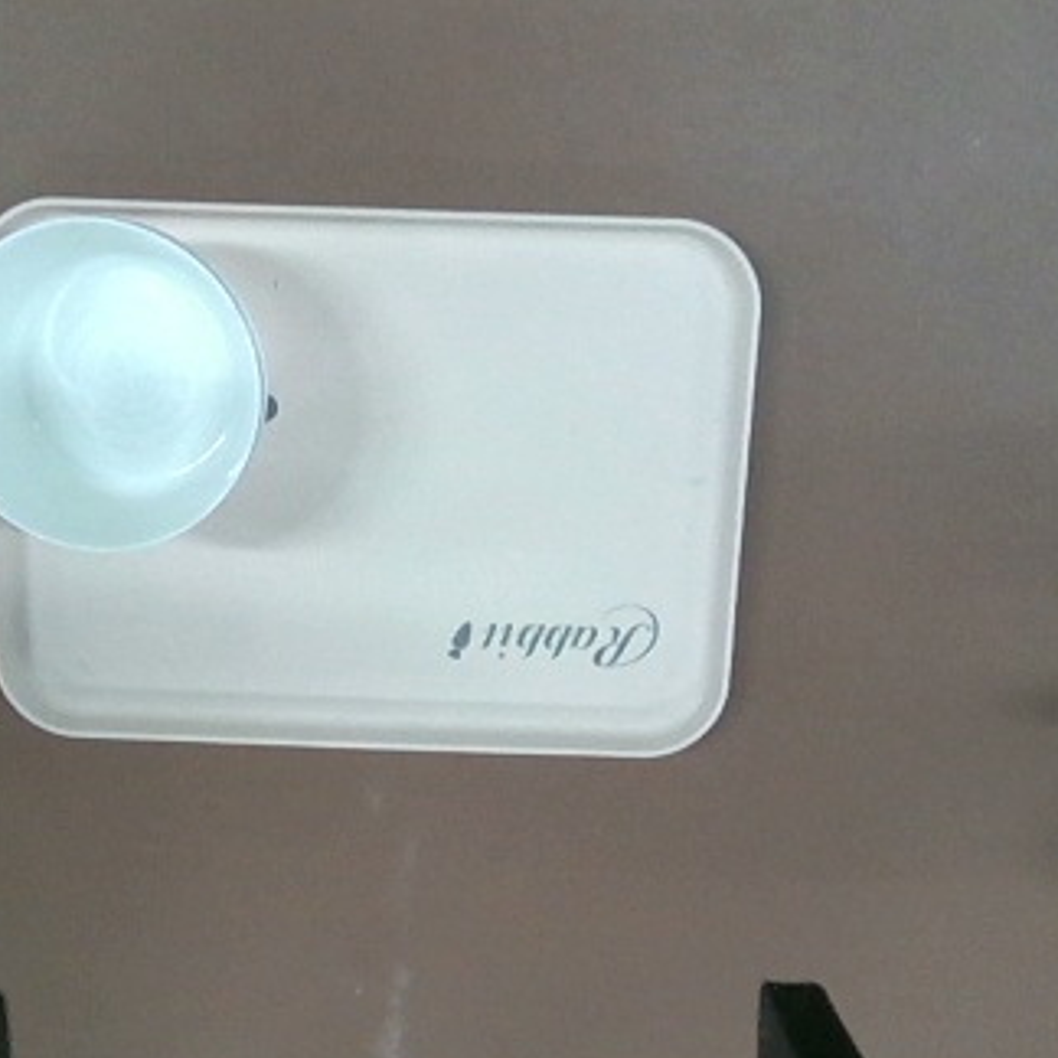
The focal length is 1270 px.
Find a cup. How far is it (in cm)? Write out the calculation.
Location: (93, 357)
Edge pixels: (97, 217), (97, 550)
Apparent size = 550 - 217 = 333 px
Physical size ≈ 11.9 cm
Depth = focal length × physical size / apparent size = 1270 × 11.9 / 333 = 45.4 cm
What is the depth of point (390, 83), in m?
0.478
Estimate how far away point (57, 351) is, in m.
0.485
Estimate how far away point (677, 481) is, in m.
0.511
